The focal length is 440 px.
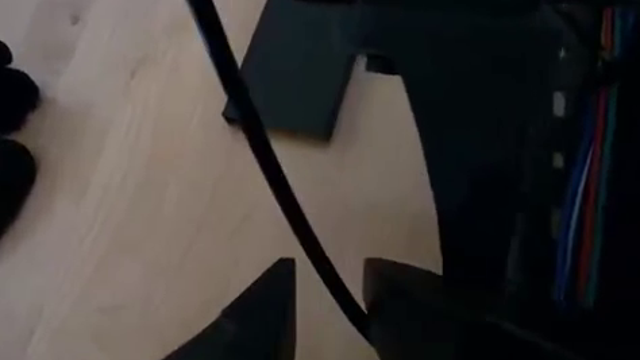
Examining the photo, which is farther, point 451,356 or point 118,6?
point 118,6

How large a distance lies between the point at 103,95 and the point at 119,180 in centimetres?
5.2

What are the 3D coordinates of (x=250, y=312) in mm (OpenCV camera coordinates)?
(-12, 22, 72)

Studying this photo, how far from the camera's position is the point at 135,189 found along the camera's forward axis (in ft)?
0.648

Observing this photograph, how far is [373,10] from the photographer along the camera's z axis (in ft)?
0.260

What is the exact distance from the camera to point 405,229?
0.554 ft

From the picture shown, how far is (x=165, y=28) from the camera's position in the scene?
232mm

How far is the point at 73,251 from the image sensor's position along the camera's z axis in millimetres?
190

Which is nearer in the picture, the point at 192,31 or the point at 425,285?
the point at 425,285

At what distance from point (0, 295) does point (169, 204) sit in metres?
0.090

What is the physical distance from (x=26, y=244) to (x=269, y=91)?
0.444 ft

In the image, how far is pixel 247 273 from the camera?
17.3 cm

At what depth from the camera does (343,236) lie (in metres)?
0.172

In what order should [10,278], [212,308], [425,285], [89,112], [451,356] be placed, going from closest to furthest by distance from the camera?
[451,356] → [425,285] → [212,308] → [10,278] → [89,112]

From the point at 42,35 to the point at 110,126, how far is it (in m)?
0.088

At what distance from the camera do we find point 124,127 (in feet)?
0.697

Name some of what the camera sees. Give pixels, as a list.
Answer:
- thin black strip (266,157)

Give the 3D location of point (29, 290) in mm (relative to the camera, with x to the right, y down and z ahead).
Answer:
(-132, 50, 187)
